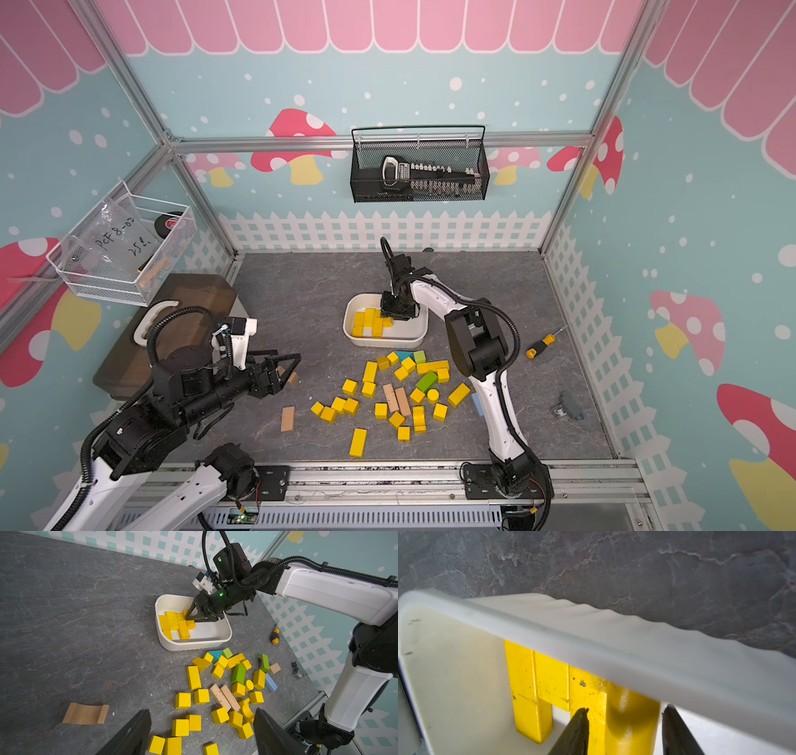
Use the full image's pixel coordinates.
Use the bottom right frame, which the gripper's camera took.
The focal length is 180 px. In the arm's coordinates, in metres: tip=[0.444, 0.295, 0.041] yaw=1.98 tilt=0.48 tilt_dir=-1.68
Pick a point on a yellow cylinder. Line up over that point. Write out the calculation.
Yellow cylinder: at (631, 743)
Spot straight below the gripper: (624, 723)
Gap right in the picture ≈ 0.007 m
Gap up in the picture ≈ -0.003 m
Picture right, in the arm's axes = (cos(yaw), sin(yaw)) = (cos(1.98), sin(1.98)) = (-0.398, 0.917)
Picture up, in the arm's axes = (-sin(yaw), cos(yaw)) = (-0.917, -0.398)
Move = gap right × picture right + gap up × picture up = 0.007 × (-0.398, 0.917) + (-0.003) × (-0.917, -0.398) = (0.000, 0.008) m
Target = tip + move = (0.444, 0.295) + (0.000, 0.008) = (0.444, 0.303) m
Distance to move = √(0.000² + 0.008²) = 0.008 m
Already lined up (within 0.02 m)? 0.008 < 0.02, so yes
